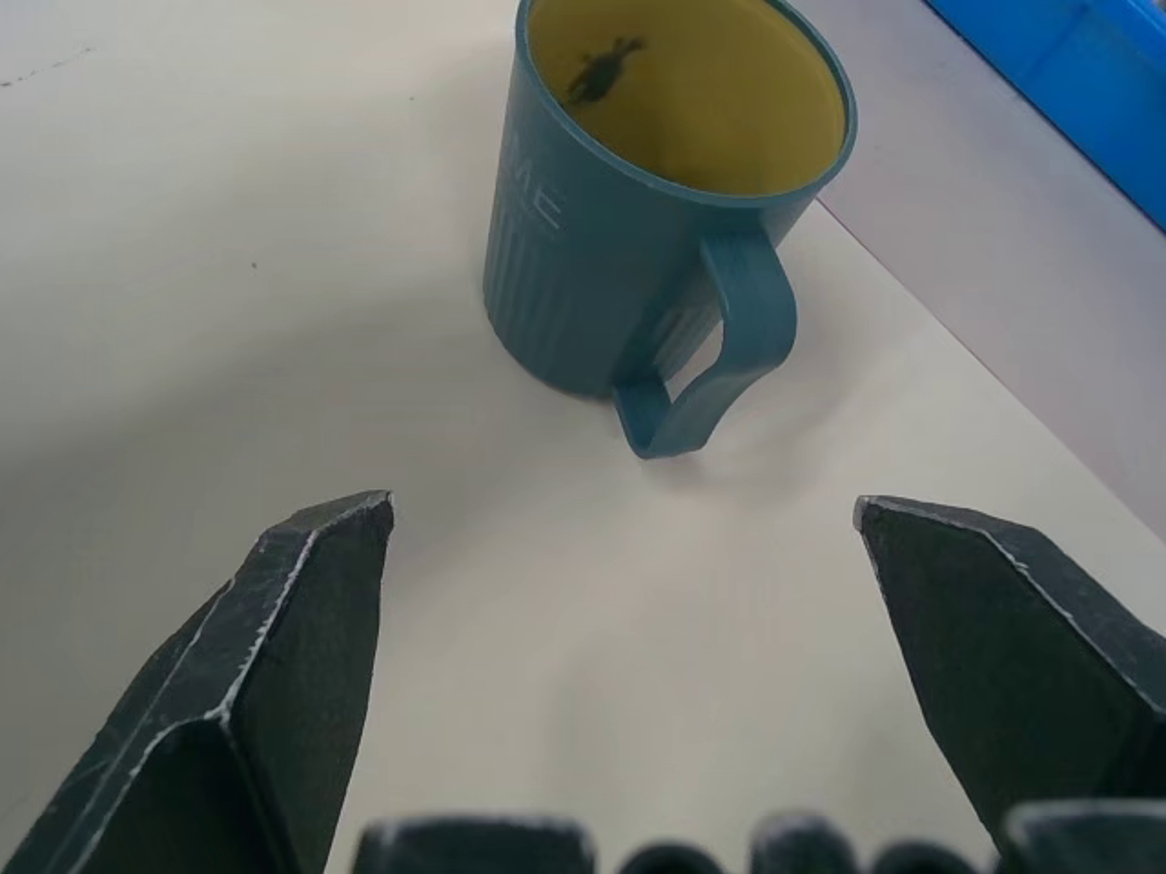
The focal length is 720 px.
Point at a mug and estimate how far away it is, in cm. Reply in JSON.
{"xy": [675, 132], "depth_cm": 19.8}
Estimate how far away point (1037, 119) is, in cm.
35.6
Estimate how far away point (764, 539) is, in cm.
21.6
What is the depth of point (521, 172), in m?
0.16
